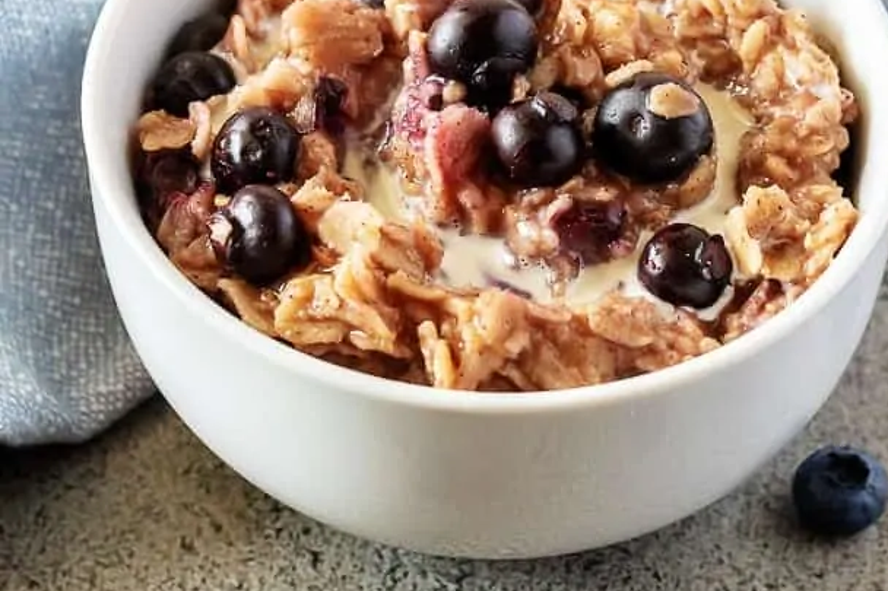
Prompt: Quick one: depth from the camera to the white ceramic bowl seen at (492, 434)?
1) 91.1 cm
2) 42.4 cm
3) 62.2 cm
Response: 2)

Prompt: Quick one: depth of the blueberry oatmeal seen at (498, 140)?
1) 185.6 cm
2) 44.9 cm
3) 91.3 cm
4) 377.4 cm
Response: 2)

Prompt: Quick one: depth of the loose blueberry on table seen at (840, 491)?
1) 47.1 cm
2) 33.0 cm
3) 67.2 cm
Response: 1)

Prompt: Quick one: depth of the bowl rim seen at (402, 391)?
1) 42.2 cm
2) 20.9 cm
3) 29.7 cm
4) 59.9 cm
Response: 1)

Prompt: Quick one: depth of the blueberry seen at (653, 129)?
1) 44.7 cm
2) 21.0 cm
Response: 1)

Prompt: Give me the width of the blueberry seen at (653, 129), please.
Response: 1.6 cm

